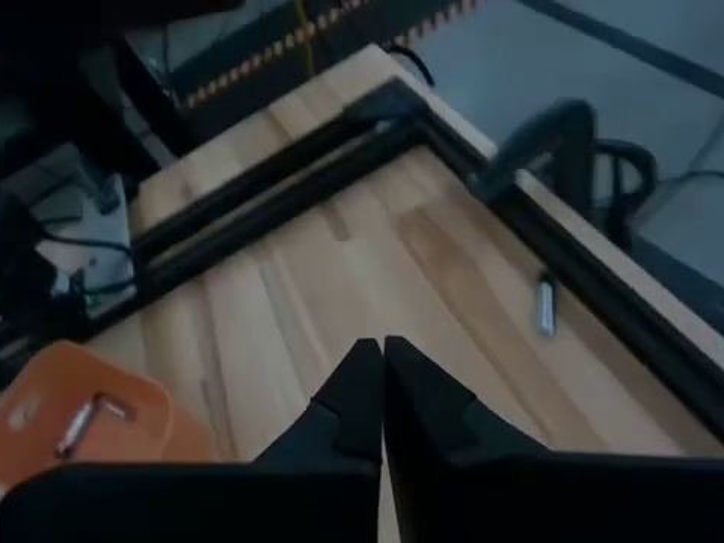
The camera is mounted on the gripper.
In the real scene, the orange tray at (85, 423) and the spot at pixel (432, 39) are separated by 2179 millimeters, point to point.
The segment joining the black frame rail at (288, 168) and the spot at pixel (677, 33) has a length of 1800 millimeters.
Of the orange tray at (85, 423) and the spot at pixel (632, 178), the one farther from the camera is the spot at pixel (632, 178).
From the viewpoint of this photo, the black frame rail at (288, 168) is 460 millimeters away.
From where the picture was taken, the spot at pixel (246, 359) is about 361 millimeters away.
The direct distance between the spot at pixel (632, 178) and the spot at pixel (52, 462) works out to 1497 millimeters.
